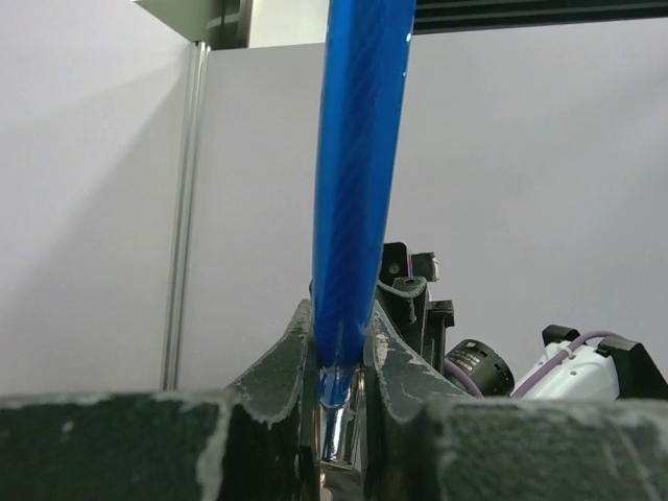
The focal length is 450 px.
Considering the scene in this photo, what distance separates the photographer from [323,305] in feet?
0.326

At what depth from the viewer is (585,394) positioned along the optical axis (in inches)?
15.66

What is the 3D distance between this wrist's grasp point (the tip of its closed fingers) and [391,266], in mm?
203

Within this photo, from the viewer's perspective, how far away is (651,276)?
70.7 cm

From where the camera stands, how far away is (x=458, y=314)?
804 mm

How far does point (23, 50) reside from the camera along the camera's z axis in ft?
2.175

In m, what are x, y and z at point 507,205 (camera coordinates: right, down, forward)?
(0.306, -0.080, 0.781)

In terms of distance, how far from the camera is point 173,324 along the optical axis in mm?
991

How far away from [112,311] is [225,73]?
54.0cm

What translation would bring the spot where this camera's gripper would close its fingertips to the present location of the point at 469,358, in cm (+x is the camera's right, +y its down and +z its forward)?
(10.2, 6.5, 19.8)

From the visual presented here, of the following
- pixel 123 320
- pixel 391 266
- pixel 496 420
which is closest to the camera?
pixel 496 420

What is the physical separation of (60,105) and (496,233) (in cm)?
74.8

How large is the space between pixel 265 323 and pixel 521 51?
2.296ft

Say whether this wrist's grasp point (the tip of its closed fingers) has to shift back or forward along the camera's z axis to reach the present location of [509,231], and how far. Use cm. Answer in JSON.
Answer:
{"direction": "forward", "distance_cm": 63.0}

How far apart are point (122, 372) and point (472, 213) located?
732mm

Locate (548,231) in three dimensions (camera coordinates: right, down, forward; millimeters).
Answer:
(368, -33, 759)

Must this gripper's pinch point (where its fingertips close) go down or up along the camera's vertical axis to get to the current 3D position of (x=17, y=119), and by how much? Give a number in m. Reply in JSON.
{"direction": "up", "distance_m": 0.209}

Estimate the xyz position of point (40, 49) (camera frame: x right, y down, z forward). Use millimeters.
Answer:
(-438, -300, 684)

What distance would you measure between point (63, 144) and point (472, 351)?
70.7cm

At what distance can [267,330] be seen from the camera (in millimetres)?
927

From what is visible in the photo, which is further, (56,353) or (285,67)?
(285,67)

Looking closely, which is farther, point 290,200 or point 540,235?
point 290,200

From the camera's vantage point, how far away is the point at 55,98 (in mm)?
713

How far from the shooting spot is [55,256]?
0.738 metres

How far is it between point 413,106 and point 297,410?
2.747 ft

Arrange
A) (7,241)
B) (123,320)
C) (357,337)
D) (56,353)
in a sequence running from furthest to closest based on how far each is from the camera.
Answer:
(123,320) > (56,353) > (7,241) > (357,337)

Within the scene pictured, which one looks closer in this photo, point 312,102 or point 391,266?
point 391,266
